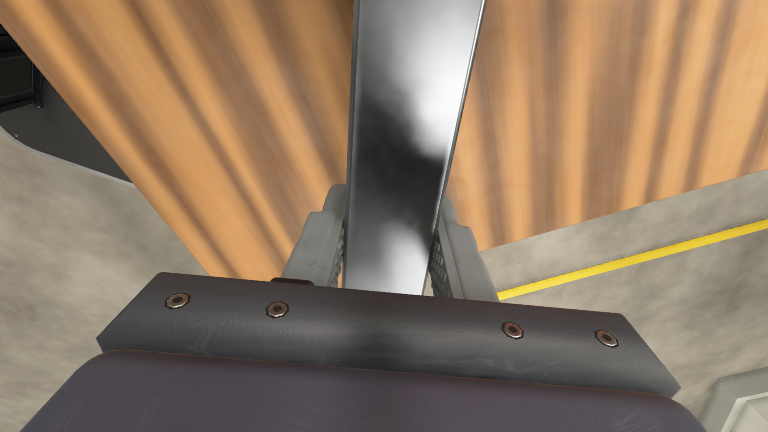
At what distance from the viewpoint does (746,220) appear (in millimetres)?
1507

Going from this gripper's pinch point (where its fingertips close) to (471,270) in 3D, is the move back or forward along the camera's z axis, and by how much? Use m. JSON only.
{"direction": "back", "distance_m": 0.056}

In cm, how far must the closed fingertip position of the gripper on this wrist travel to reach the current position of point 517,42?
19.3

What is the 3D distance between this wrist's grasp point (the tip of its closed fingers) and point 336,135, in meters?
0.149

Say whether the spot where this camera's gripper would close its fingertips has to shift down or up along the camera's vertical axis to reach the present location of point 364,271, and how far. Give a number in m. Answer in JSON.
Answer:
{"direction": "down", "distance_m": 0.027}

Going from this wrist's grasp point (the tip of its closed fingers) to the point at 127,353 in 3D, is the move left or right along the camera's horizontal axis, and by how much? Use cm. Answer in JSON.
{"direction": "left", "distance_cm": 4.7}

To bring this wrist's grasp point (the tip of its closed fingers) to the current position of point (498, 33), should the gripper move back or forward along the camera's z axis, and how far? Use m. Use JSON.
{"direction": "forward", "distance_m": 0.092}

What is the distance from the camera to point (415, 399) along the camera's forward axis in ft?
0.180

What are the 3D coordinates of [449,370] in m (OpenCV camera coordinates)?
(0.012, 0.029, 0.062)

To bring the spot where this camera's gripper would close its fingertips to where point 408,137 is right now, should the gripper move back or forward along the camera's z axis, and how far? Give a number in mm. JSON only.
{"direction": "back", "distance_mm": 57}

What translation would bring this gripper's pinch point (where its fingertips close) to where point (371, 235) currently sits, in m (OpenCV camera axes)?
(-0.007, 0.012, -0.037)

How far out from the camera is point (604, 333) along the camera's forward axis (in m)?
0.073

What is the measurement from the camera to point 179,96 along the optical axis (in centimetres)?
26.4

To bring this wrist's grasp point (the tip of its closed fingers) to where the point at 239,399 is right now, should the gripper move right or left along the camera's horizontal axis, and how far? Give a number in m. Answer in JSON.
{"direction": "left", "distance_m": 0.025}

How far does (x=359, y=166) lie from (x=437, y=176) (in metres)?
0.027

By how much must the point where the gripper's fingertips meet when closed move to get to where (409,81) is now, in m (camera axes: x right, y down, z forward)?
(0.005, -0.035, -0.065)

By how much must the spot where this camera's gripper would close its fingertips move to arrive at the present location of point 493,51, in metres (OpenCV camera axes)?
(0.085, -0.126, 0.098)

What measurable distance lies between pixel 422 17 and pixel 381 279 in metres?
0.094

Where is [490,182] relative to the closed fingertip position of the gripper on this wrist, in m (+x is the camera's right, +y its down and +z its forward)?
(0.102, -0.028, 0.161)
